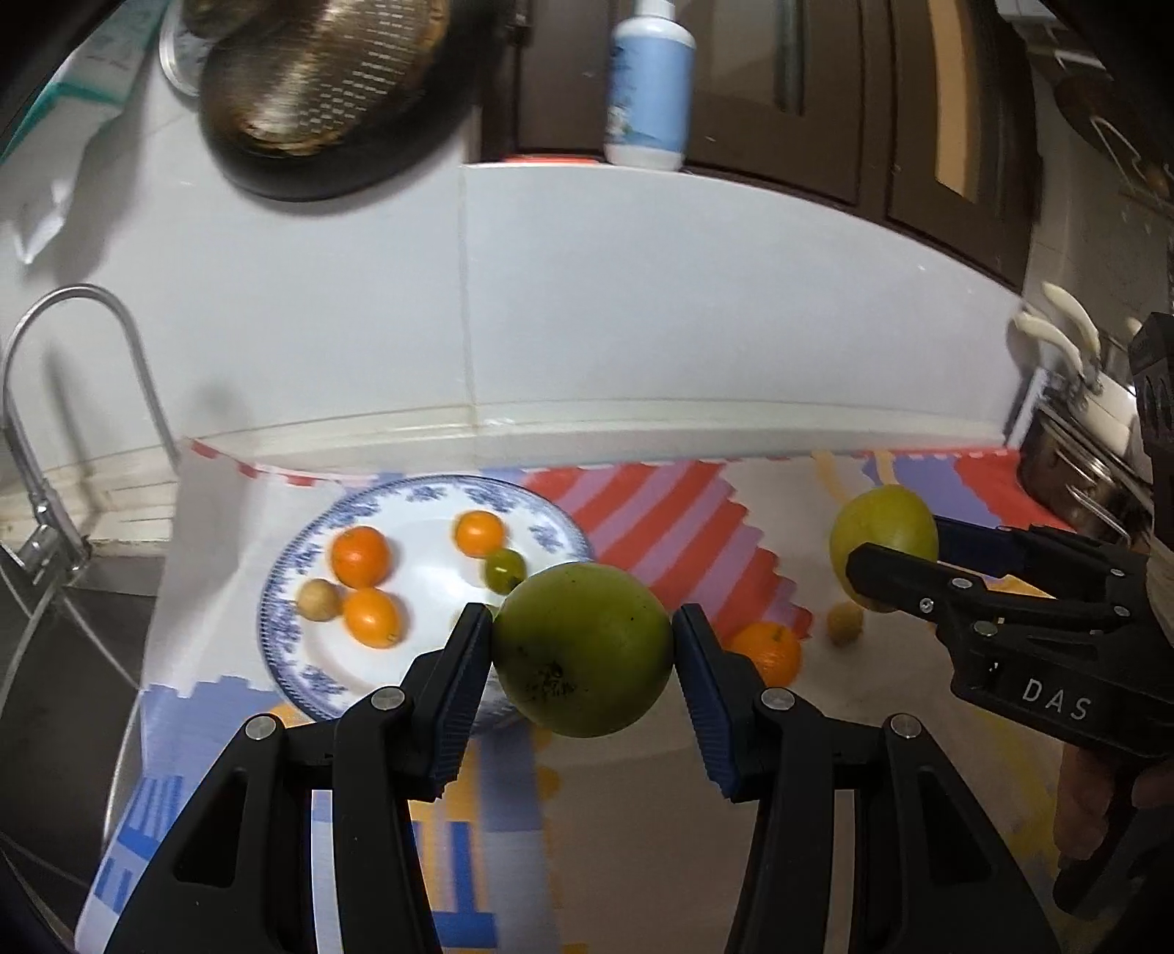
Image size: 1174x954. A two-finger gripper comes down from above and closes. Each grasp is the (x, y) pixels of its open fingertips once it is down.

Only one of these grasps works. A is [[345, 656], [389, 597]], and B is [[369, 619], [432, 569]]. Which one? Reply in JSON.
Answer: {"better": "A", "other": "finger_hits_object"}

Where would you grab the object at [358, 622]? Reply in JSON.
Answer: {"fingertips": [[332, 645], [420, 608]]}

